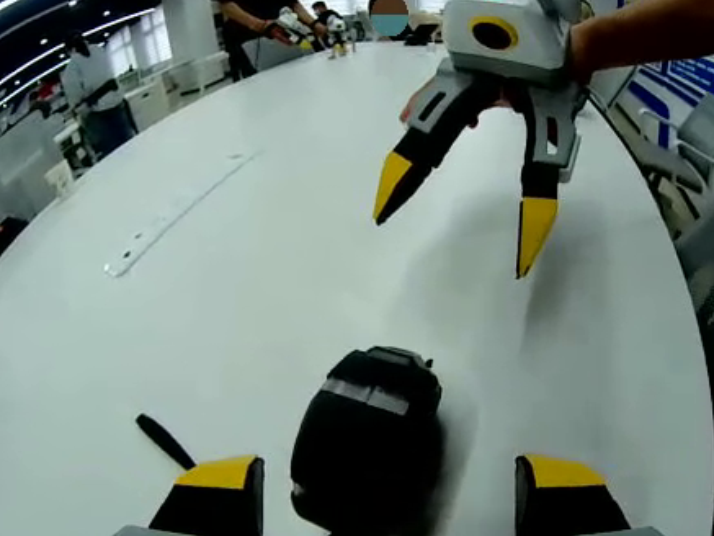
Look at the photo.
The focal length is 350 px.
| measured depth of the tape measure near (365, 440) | 10.8 centimeters |
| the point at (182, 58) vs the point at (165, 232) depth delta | 418.5 centimeters |
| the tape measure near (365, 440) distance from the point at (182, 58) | 655.8 centimeters |
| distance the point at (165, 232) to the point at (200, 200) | 7.1 centimeters |
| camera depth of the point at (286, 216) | 37.0 centimeters |
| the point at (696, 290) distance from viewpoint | 24.4 centimeters |
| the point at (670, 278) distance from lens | 24.1 centimeters |
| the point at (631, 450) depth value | 14.7 centimeters |
